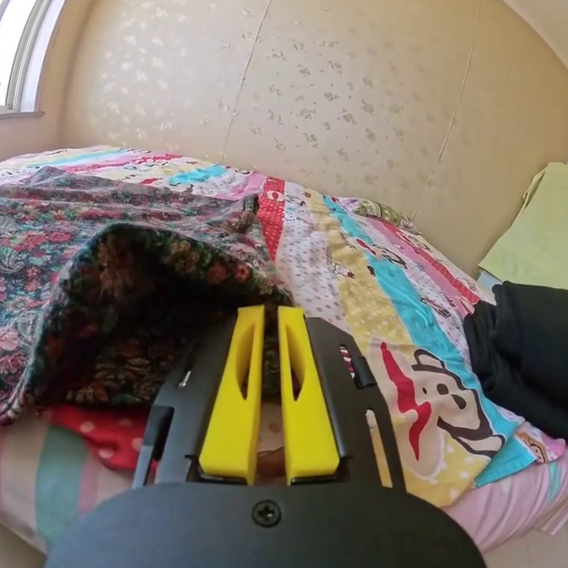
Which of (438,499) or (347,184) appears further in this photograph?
(347,184)

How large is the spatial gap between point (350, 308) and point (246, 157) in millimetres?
1489

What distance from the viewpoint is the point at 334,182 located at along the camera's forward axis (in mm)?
1618

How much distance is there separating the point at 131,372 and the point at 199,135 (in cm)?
175.4

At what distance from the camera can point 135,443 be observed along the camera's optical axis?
97mm

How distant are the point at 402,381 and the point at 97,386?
0.871 feet

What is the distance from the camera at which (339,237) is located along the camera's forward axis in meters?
0.73

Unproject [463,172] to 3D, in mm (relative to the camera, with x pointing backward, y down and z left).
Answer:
(-1540, -854, -1324)

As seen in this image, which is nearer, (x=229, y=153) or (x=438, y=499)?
(x=438, y=499)

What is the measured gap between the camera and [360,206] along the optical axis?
137.0 centimetres

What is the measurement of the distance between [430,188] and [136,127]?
206.5 centimetres

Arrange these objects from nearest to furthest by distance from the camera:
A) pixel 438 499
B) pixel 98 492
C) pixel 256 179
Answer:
pixel 98 492 < pixel 438 499 < pixel 256 179

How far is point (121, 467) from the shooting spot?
0.283 feet

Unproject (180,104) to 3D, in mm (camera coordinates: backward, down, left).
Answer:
(-1361, -1198, 641)

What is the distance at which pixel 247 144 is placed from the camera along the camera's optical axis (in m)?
1.51

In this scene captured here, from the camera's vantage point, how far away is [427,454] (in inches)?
6.44

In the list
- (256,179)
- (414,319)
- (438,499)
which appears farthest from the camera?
(256,179)

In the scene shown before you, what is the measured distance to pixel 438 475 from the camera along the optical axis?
144mm

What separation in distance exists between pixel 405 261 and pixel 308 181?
105.0 centimetres

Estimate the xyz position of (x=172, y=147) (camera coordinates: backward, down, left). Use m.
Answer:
(-1.488, -0.936, 0.718)

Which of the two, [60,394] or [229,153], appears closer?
[60,394]

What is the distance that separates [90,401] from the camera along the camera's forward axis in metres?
0.10

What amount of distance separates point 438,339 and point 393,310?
98 millimetres
